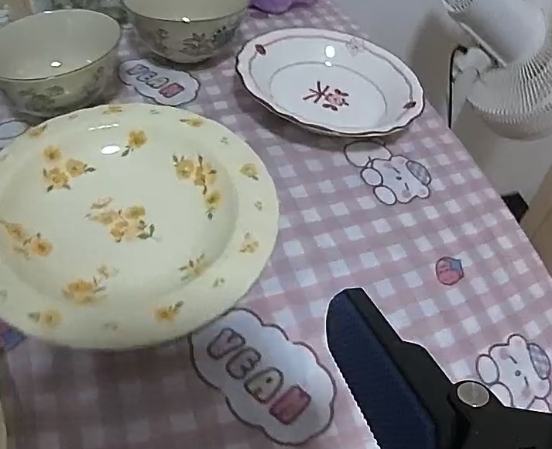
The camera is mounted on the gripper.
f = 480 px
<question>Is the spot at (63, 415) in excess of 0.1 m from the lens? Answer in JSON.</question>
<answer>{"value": true}</answer>
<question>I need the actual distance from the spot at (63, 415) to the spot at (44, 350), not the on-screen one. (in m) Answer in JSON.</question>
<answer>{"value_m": 0.043}</answer>
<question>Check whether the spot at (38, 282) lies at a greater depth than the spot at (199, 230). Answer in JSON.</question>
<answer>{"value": false}</answer>
